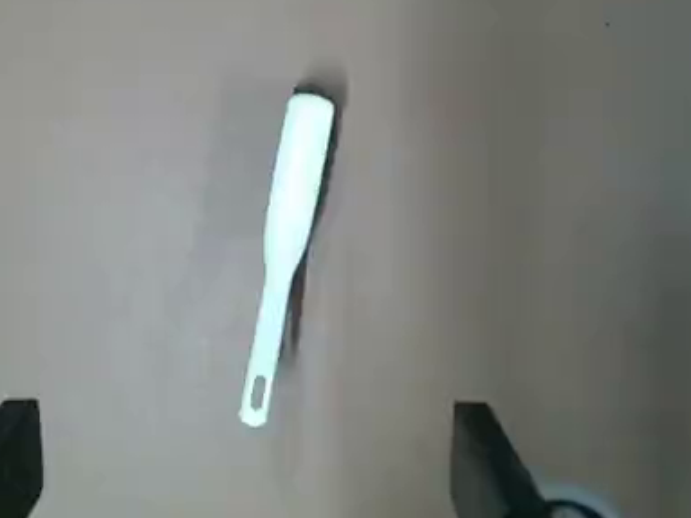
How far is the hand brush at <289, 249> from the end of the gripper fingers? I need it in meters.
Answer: Around 0.445 m
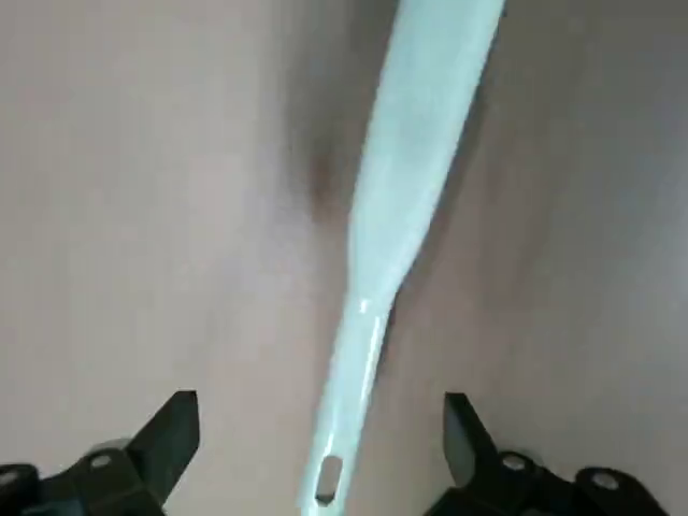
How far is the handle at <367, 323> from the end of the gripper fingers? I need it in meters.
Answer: Around 0.061 m
